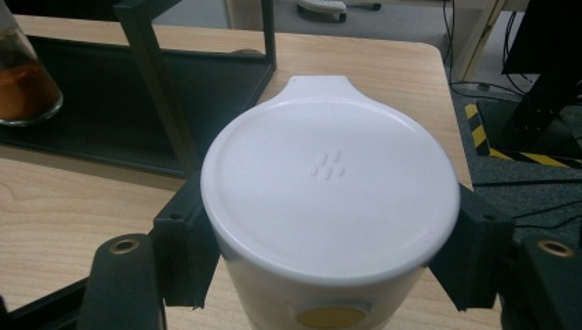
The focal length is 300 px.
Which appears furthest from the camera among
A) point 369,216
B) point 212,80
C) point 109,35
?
point 109,35

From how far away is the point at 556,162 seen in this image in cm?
121.7

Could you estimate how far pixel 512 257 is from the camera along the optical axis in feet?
0.223

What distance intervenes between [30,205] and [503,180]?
1424 mm

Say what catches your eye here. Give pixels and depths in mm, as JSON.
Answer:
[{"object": "lid", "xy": [330, 186], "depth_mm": 66}]

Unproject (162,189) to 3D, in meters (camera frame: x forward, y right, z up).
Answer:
(0.243, -0.104, -0.019)

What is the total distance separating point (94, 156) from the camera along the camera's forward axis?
0.258m

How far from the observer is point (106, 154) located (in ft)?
0.847

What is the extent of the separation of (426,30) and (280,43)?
1861 mm

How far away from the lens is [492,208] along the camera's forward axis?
0.071 metres

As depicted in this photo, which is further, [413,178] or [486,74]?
[486,74]

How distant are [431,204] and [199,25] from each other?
1823 mm

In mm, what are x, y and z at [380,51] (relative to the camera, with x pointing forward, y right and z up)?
(404, 123, 156)

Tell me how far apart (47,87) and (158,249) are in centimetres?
30.0

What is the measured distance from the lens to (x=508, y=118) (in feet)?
4.397

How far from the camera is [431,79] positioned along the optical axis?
35.4 centimetres

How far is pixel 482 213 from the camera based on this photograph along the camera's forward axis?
2.71 inches

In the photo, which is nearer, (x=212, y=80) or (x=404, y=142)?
(x=404, y=142)
